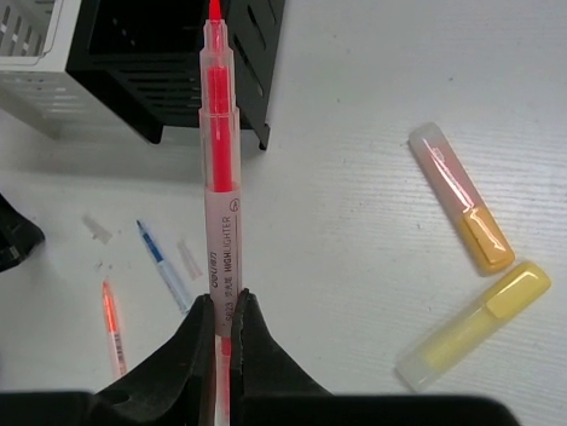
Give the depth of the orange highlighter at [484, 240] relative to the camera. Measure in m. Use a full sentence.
In camera coordinates, the orange highlighter at [484, 240] has a depth of 0.329 m.

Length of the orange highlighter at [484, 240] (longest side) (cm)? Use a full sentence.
The longest measurement of the orange highlighter at [484, 240] is around 12.2 cm.

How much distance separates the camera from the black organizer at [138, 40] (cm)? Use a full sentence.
In camera coordinates, the black organizer at [138, 40] has a depth of 35.5 cm.

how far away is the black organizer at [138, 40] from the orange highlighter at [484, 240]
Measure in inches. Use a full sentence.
The orange highlighter at [484, 240] and the black organizer at [138, 40] sit about 11.3 in from each other.

